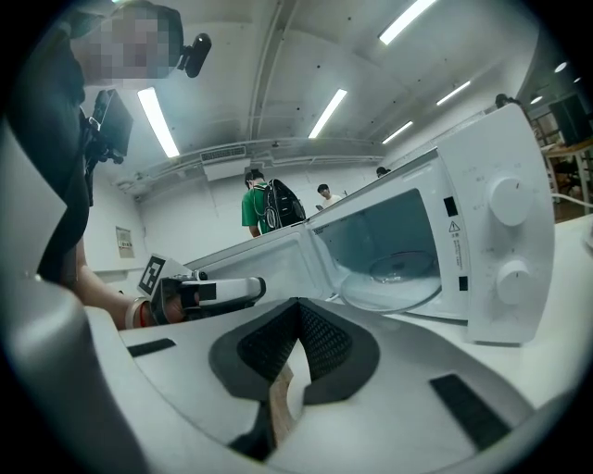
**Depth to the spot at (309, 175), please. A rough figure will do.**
About 13ft

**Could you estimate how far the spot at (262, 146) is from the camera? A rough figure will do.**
About 9ft

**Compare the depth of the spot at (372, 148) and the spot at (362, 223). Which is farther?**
The spot at (372, 148)

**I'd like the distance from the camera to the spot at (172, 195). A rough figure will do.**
About 8ft

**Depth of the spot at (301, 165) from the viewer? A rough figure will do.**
About 13ft

